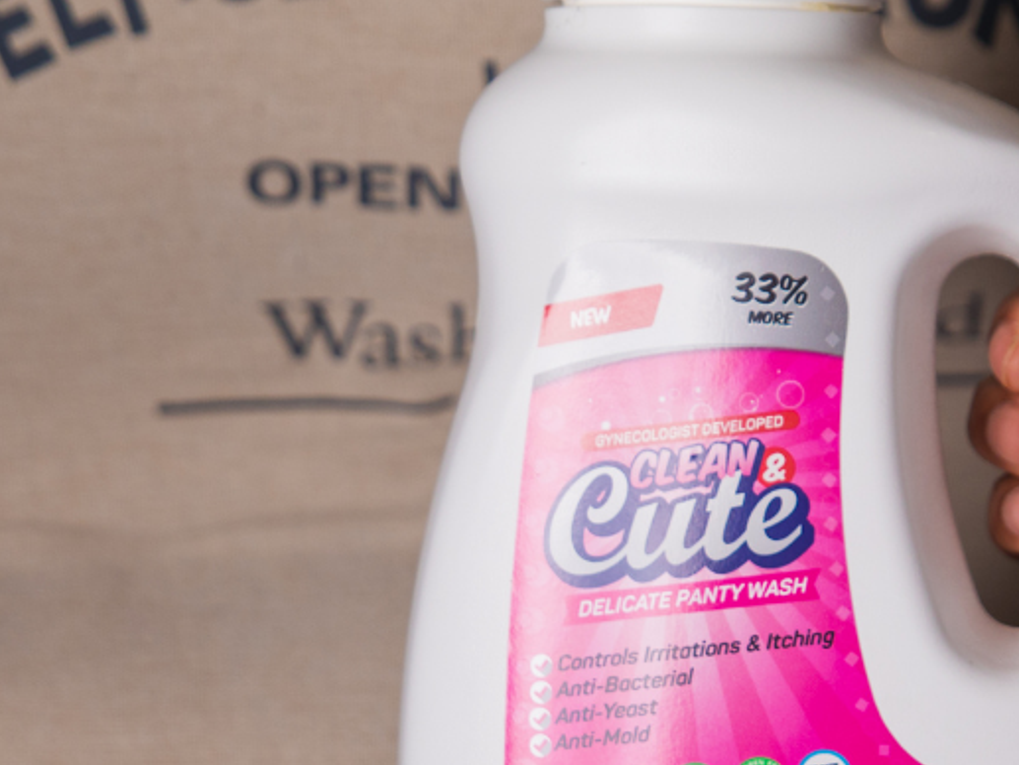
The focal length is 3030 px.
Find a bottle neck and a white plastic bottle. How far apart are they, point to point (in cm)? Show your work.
Bottle neck: pixel (710, 28), depth: about 53.4 cm
White plastic bottle: pixel (765, 523), depth: about 52.5 cm
Offset across the image: about 8.8 cm
Depth offset = 53.4 - 52.5 = 0.9 cm
Distance = sqrt(offset across the image^2 + depth offset^2) = sqrt(8.8^2 + 0.9^2) = 8.8 cm
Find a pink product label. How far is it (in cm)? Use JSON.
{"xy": [728, 696], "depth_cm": 52.1}
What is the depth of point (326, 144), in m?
0.664
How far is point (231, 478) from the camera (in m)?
0.668
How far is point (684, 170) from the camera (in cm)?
52.3
